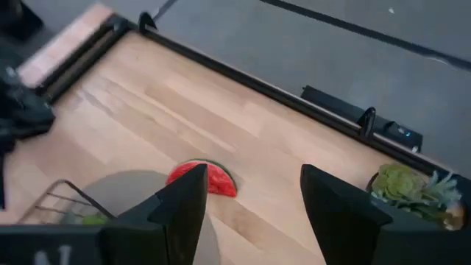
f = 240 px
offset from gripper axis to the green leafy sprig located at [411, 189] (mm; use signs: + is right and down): [+284, +166]
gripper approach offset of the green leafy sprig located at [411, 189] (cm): 22.8
